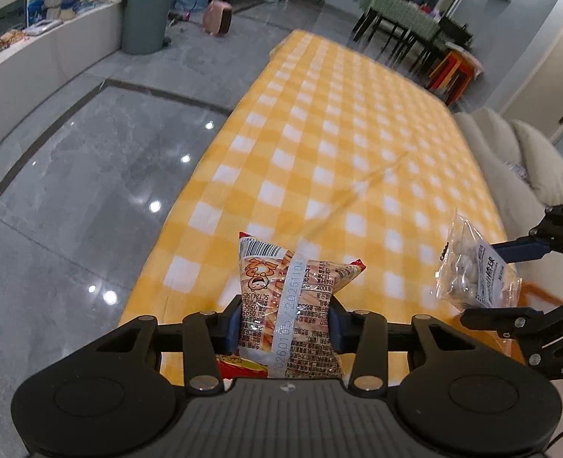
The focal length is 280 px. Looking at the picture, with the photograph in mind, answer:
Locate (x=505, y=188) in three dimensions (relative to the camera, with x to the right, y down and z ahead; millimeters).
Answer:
(741, -140, 698)

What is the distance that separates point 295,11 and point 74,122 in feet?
10.13

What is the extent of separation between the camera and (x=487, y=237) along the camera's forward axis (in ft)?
1.41

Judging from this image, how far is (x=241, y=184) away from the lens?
302 mm

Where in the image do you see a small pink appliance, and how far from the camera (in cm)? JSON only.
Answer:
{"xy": [219, 17], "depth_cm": 136.2}

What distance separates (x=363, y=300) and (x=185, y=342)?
8.90 inches

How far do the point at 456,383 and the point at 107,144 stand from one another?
3.293 feet

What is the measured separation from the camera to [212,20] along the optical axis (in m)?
1.40

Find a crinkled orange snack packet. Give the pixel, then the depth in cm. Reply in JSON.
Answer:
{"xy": [286, 310], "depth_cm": 13.0}

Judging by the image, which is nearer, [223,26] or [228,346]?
[228,346]

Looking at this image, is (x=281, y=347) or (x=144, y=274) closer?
(x=281, y=347)

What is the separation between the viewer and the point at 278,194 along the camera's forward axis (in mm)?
311

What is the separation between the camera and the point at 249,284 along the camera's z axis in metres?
0.14

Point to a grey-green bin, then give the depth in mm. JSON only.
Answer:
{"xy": [145, 20], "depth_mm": 984}

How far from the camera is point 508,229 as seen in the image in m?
0.62

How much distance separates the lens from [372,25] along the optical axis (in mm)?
2769

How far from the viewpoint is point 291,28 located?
6.750 feet

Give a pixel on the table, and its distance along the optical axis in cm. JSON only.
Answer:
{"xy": [342, 142], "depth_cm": 41.4}

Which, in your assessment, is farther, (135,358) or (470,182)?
(470,182)

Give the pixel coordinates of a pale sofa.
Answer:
(529, 160)

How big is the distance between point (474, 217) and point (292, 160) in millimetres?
376

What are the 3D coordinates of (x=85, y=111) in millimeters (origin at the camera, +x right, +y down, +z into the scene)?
(-764, -460, 818)
